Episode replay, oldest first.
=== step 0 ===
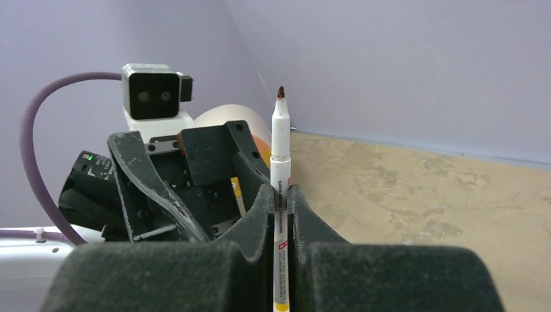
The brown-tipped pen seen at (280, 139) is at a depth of 12.9 centimeters.
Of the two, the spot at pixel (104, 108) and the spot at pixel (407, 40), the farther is the spot at pixel (104, 108).
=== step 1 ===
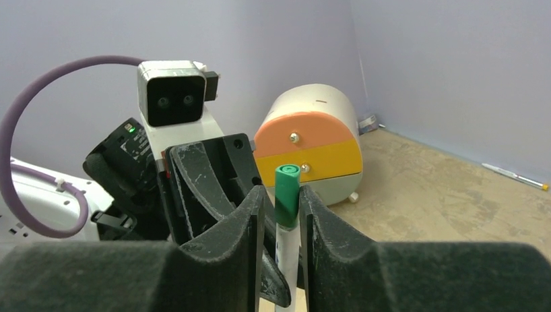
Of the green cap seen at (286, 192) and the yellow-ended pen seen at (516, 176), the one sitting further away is the yellow-ended pen.
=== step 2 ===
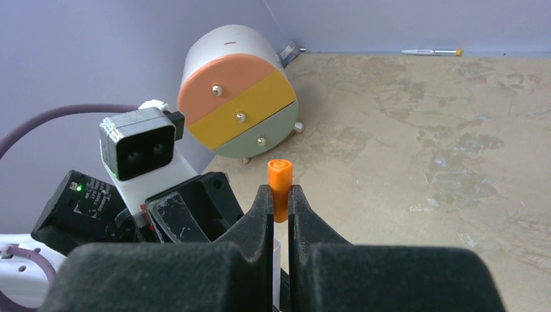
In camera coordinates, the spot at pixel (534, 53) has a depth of 48.4 centimeters.
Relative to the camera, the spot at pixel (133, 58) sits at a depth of 65.9 centimeters.
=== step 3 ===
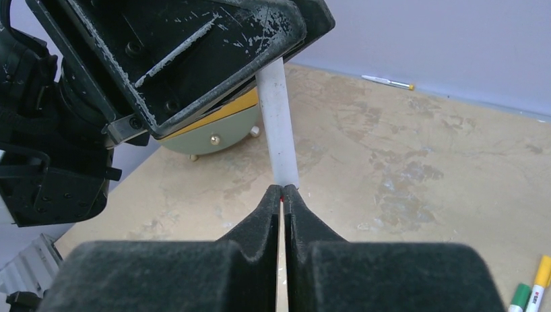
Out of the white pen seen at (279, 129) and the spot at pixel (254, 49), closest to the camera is the spot at pixel (254, 49).
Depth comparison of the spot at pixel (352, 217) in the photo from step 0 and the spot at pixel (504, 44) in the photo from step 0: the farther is the spot at pixel (352, 217) in the photo from step 0.
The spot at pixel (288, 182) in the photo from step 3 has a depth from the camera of 14.1 centimeters.
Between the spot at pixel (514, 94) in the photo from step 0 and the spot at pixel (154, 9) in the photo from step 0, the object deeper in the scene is the spot at pixel (154, 9) in the photo from step 0.
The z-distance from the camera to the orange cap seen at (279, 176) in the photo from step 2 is 13.5 centimeters.
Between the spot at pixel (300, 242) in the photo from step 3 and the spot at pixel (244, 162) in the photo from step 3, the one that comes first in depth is the spot at pixel (300, 242) in the photo from step 3.
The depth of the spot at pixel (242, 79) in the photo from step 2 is 54.9 centimeters.
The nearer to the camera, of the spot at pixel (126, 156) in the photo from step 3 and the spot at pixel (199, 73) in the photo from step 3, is the spot at pixel (199, 73) in the photo from step 3.
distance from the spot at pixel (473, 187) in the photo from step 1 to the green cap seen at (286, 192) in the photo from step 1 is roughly 60.5 centimeters
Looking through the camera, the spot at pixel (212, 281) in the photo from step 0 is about 3.3 centimeters away.
